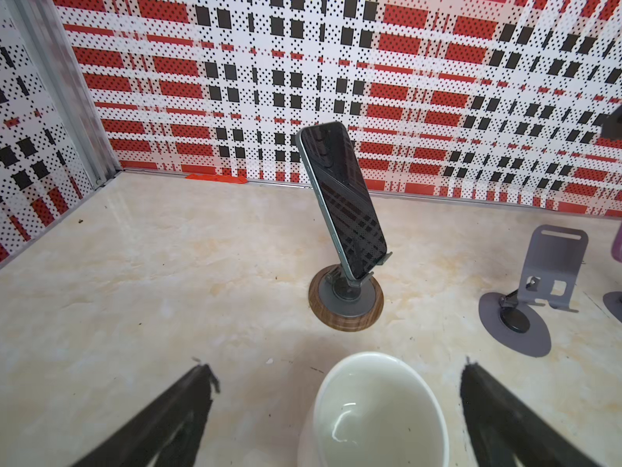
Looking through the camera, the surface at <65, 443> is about 218 mm away.
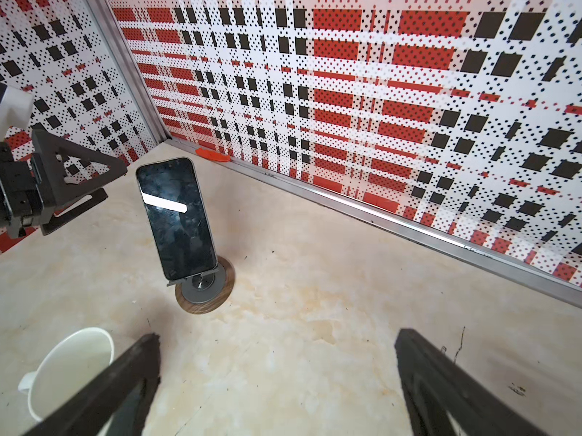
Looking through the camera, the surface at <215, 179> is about 554 mm away.
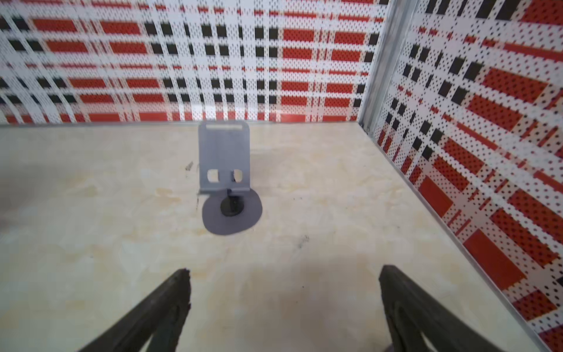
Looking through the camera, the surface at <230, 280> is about 214 mm away.
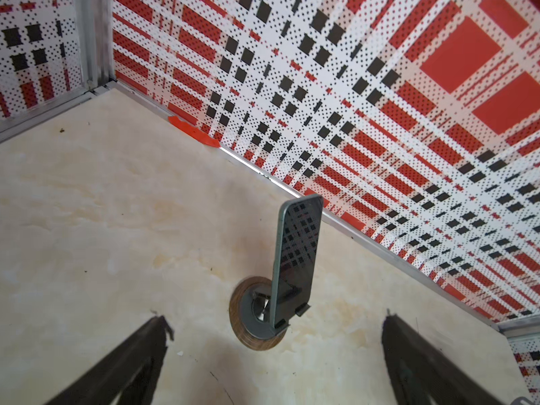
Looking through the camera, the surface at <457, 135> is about 392 mm away.
